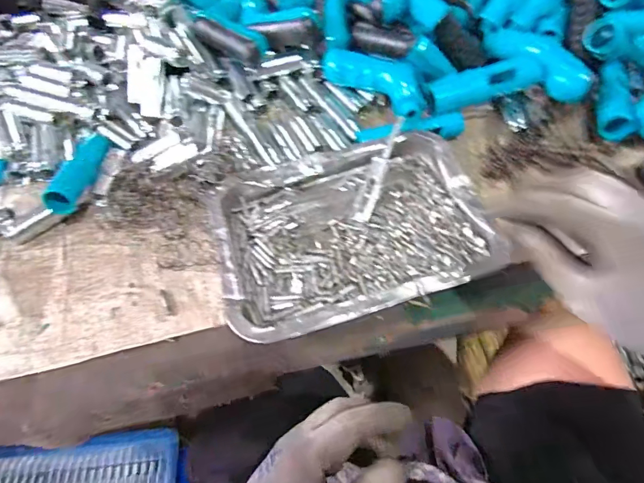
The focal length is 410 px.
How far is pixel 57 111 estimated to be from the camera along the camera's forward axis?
0.49m

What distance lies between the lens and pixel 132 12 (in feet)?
1.80

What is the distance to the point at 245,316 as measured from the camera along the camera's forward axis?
0.35m

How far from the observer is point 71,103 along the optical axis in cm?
51.0

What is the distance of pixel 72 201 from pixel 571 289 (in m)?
0.45

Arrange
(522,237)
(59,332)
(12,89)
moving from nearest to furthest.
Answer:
(522,237) < (59,332) < (12,89)

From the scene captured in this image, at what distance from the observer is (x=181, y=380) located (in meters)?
0.36

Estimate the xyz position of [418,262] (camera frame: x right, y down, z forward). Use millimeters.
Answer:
(89, 19, 379)

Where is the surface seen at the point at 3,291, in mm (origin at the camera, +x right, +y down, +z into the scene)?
(-310, 49, 398)

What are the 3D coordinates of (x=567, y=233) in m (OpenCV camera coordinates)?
(0.155, -0.005, 0.259)

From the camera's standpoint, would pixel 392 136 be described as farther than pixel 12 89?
No

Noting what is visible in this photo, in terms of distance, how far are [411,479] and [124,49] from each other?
0.62m

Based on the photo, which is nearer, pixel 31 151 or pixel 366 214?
pixel 366 214

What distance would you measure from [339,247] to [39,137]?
1.230ft

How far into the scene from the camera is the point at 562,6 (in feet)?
1.65

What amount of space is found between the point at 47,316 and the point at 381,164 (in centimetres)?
35.2

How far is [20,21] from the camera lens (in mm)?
577

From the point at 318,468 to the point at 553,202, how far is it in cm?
22.0

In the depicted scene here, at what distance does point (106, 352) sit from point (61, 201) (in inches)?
6.58

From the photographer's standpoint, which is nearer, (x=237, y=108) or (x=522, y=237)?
(x=522, y=237)

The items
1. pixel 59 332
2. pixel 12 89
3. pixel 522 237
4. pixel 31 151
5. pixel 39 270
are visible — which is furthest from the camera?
pixel 12 89

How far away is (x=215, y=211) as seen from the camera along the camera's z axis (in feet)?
1.31

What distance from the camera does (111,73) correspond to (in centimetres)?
53.7
